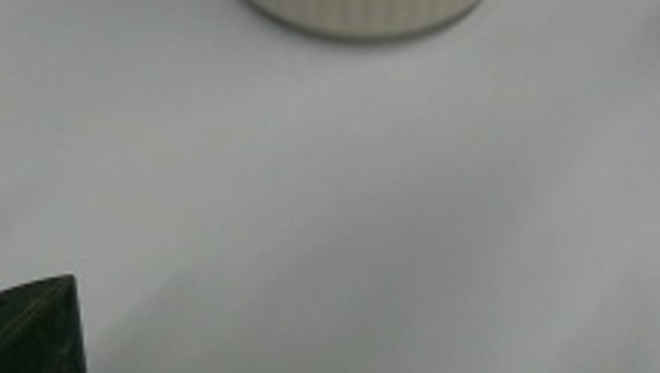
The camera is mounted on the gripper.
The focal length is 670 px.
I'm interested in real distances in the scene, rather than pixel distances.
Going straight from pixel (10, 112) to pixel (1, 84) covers 1 centimeter.
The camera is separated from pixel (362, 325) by 14 centimeters.
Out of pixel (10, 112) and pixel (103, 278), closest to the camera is pixel (103, 278).
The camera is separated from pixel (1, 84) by 18 centimeters.
